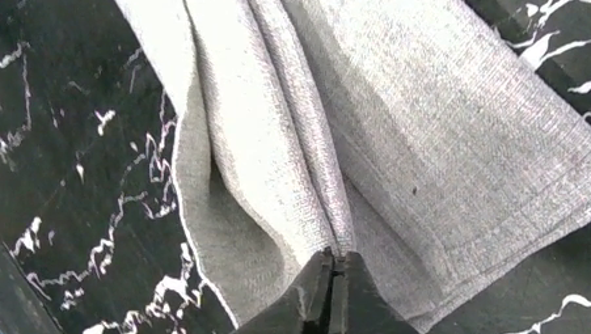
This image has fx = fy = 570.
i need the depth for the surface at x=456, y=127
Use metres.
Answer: Roughly 0.159 metres
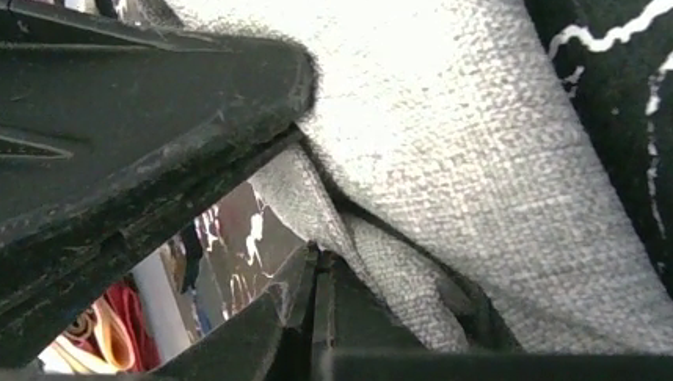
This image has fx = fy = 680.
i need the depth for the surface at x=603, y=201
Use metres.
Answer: Roughly 0.084 metres
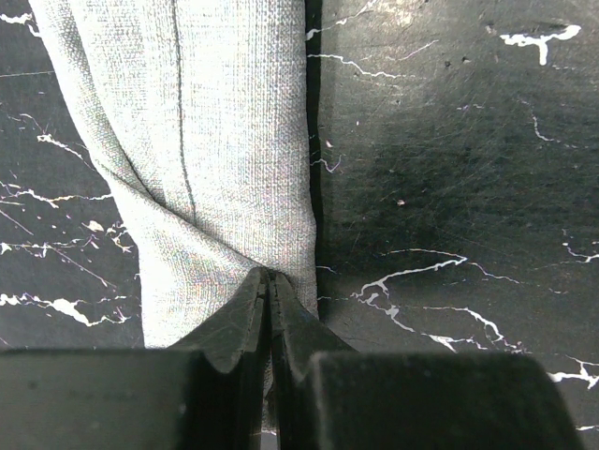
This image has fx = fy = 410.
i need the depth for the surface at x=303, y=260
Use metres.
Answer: Roughly 0.142 metres
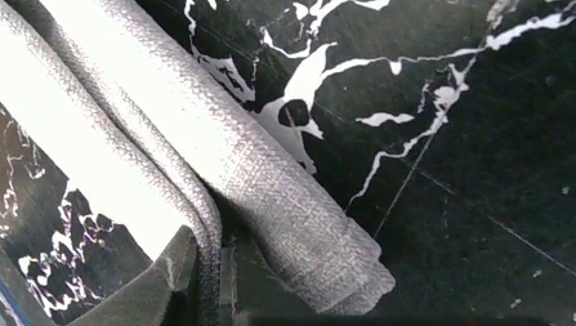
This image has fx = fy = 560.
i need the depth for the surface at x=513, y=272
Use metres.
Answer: Roughly 0.109 metres
